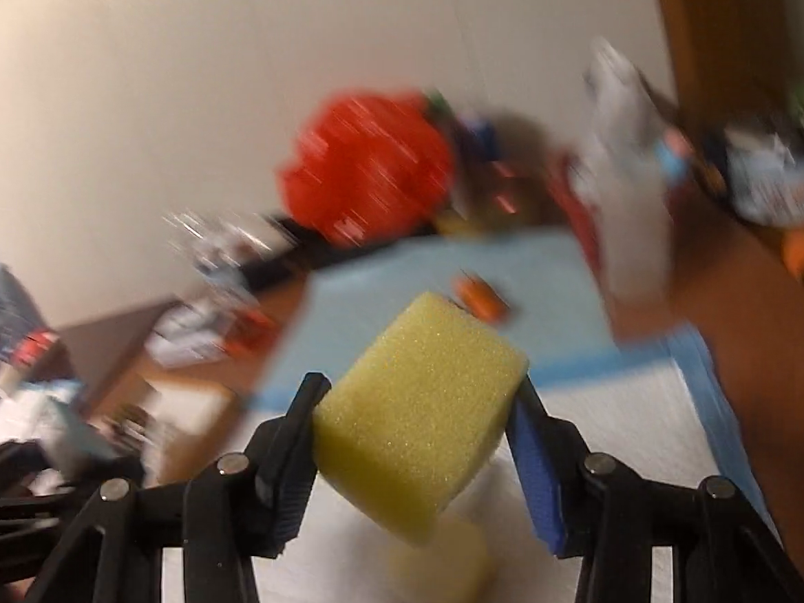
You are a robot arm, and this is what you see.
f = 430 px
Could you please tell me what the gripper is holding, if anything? A yellow sponge-like block
For a 3.3 inches opening, is the yellow sponge at pixel (421,417) narrow enough? Return a boolean. true
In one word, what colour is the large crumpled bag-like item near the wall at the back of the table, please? Red
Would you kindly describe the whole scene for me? A black gripper holds a yellow, sponge-like block above a table covered with a white, blue-edged pad and a light blue sheet. Behind it are a red bag-like item, a whitish bottle, a small orange object and some clear packaging, with a pale wall at the back. The background is blurred by motion, so many of the smaller items are hard to identify.
